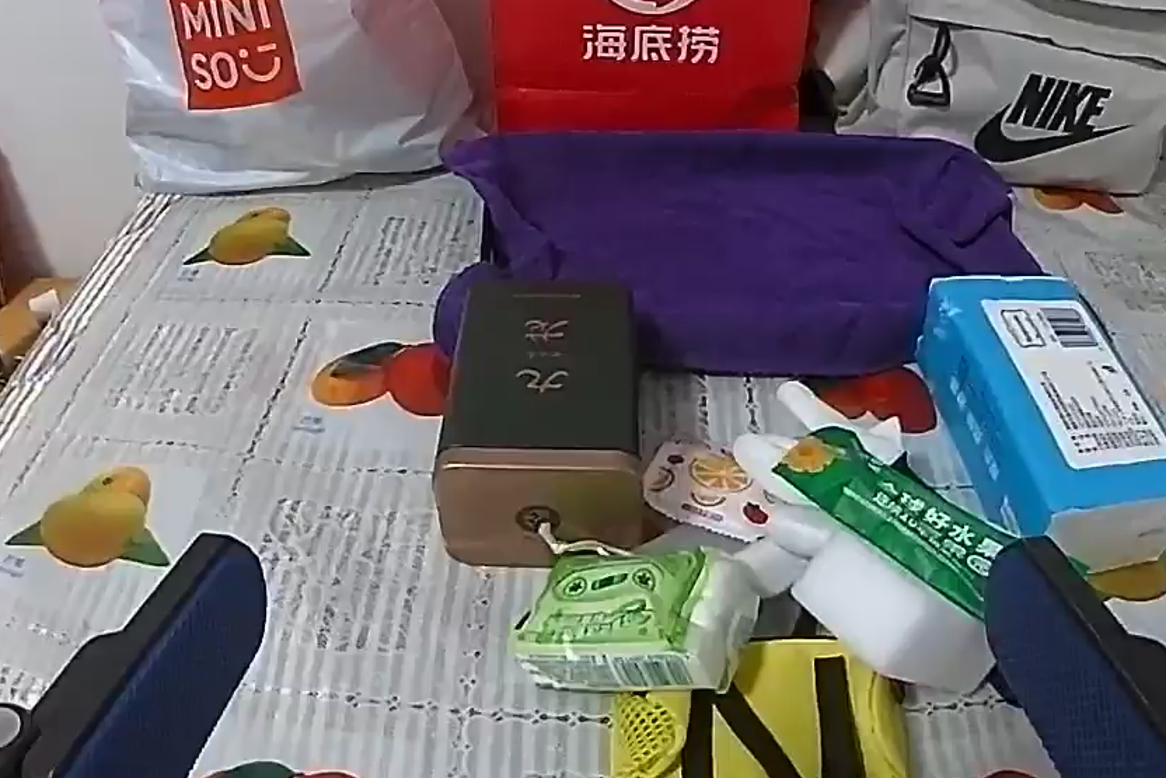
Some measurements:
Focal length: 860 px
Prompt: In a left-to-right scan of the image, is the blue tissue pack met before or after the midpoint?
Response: After

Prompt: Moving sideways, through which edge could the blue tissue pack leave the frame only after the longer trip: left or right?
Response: Left

